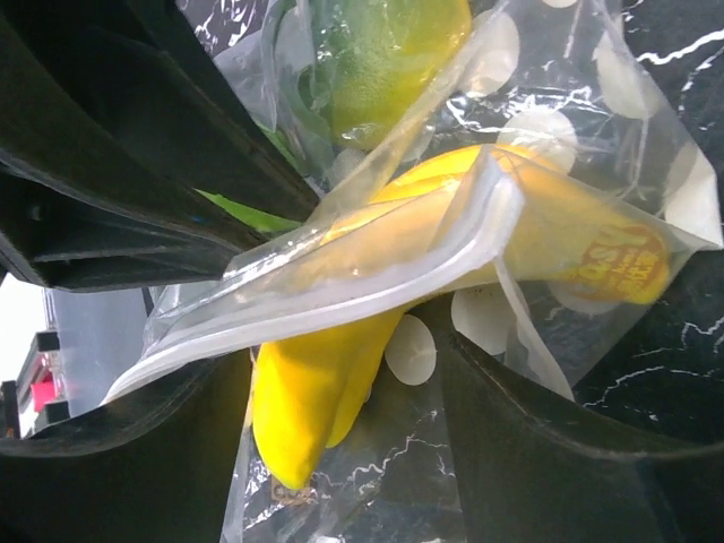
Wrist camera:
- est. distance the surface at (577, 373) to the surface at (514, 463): 83 millimetres
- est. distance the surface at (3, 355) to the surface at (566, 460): 2281 millimetres
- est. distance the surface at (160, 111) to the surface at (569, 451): 134 millimetres
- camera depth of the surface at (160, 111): 140 millimetres
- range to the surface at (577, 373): 155 millimetres
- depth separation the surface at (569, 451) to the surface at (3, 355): 1771 millimetres
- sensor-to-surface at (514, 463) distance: 84 millimetres
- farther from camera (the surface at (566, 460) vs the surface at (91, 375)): the surface at (91, 375)
